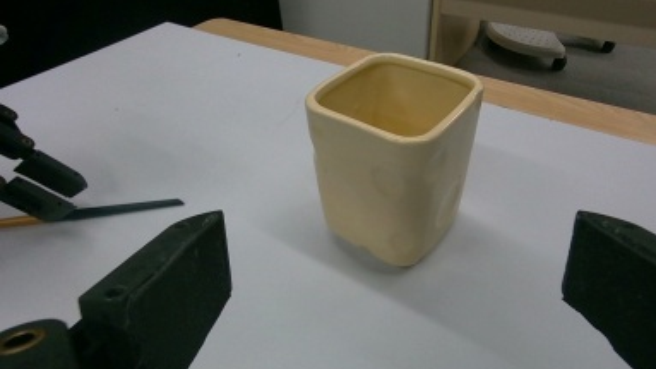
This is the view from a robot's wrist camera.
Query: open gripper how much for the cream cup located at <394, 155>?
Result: 4 inches
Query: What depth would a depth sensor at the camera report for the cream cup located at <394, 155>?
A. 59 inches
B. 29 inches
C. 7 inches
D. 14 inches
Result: C
